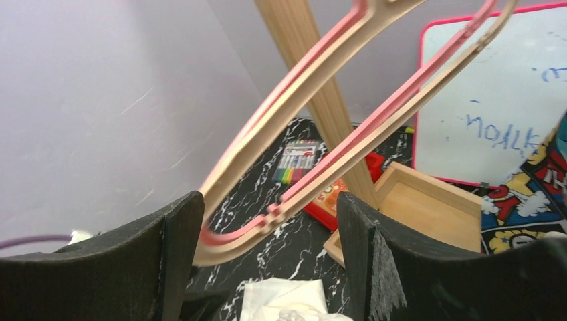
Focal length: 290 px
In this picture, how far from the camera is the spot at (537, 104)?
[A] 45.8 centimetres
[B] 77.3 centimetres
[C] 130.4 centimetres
A

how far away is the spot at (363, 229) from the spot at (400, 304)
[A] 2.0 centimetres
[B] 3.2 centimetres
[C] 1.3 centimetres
B

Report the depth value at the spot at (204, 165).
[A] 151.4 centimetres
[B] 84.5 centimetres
B

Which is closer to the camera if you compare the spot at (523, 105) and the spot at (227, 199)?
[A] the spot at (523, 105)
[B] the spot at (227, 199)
A

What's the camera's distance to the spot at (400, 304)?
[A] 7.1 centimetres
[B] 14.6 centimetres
A

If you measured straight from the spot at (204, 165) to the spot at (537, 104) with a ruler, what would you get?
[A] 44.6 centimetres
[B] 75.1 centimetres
B

